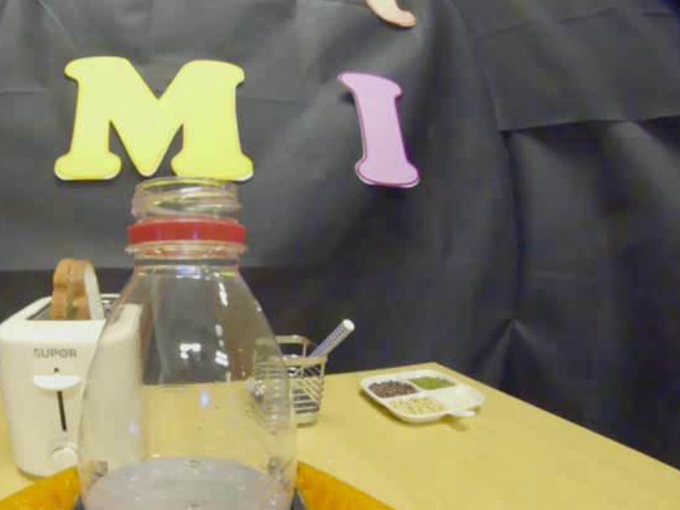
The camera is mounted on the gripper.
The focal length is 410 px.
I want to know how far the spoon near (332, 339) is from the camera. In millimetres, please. 441 millimetres
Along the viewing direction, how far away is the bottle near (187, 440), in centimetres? 7.9 centimetres
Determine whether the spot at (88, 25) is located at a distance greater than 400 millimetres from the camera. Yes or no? yes
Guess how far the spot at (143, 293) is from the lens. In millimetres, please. 91 millimetres
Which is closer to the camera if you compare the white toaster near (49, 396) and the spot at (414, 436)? the white toaster near (49, 396)
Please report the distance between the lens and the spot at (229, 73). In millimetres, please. 724 millimetres
